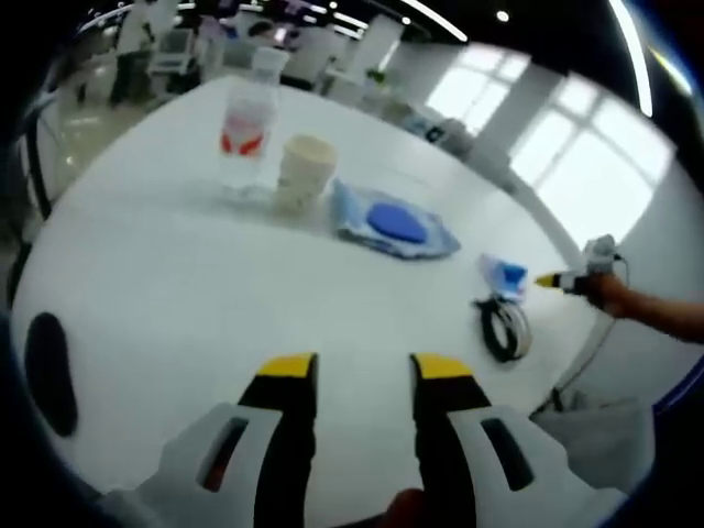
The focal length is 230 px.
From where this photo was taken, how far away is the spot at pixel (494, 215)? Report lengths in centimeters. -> 76.8 cm
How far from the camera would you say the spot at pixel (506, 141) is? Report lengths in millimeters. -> 2253 mm
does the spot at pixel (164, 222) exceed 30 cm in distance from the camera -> no
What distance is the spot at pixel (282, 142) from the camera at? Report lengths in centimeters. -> 38.0 cm
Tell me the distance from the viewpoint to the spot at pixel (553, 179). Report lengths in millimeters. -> 1789 mm
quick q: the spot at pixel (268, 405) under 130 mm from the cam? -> yes
